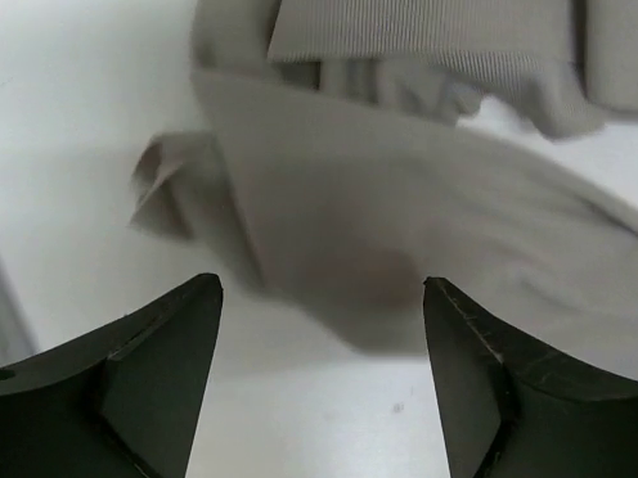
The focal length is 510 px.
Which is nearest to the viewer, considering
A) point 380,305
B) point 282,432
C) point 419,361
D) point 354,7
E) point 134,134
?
point 354,7

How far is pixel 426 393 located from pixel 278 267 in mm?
97

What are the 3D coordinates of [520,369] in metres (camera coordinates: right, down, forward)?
(0.032, 0.021, 0.078)

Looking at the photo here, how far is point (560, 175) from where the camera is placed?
16.4 centimetres

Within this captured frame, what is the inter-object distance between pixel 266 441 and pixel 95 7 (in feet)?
0.645

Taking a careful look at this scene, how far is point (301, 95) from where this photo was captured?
15.0 centimetres

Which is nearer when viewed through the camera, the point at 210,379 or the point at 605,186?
the point at 605,186

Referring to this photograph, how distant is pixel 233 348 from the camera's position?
0.692ft

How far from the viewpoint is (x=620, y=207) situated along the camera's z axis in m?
0.170

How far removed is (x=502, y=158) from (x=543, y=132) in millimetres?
15

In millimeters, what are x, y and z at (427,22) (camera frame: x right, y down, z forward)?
(29, -59, 134)

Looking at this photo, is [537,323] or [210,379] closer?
[537,323]

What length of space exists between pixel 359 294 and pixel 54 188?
11.1 centimetres

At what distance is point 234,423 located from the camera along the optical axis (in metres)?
0.238

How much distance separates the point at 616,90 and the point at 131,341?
0.140m

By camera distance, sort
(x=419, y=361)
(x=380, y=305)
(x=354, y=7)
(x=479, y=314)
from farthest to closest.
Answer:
(x=419, y=361), (x=380, y=305), (x=354, y=7), (x=479, y=314)

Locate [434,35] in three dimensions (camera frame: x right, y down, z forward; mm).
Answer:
(31, -55, 135)

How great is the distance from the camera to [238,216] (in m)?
0.177

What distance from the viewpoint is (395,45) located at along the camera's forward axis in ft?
0.451

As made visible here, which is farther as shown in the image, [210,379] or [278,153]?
[210,379]

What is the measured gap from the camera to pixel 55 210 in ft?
0.576

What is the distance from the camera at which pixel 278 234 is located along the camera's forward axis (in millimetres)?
177

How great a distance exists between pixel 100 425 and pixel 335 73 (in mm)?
111
